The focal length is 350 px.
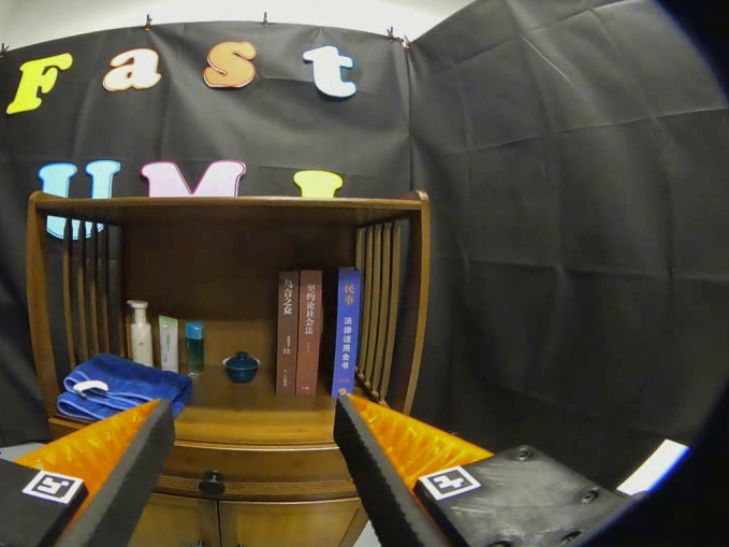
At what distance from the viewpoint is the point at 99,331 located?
539 mm

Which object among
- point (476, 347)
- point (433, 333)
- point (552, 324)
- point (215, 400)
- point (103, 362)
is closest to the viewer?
point (103, 362)

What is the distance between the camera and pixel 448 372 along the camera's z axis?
1.108 m

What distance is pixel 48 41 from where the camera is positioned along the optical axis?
701 millimetres

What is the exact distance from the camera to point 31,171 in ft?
2.491

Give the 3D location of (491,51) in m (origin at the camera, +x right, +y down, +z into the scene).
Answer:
(0.509, -0.809, 0.900)

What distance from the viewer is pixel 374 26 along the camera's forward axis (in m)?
1.247

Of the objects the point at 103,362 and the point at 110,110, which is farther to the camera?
the point at 110,110

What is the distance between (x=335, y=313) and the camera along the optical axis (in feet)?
2.051

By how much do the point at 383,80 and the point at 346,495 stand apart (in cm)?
149.2

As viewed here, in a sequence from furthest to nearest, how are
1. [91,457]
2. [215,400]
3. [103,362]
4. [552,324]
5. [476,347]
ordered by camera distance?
[476,347] → [552,324] → [215,400] → [103,362] → [91,457]

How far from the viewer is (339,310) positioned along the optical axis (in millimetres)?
611

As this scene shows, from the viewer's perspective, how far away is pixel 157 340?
2.147 feet

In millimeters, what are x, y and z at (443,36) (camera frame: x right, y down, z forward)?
(420, -1043, 1079)

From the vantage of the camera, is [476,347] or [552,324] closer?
[552,324]

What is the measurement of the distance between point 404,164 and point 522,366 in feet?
2.871

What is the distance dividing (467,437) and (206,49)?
71.19 inches

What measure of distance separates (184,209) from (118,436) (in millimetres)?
414

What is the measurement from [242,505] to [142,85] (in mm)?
1437

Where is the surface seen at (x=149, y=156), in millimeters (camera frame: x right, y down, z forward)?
(-675, -445, 926)

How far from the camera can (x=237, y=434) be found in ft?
1.466

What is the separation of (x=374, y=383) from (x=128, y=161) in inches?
41.37

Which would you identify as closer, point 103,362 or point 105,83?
point 103,362
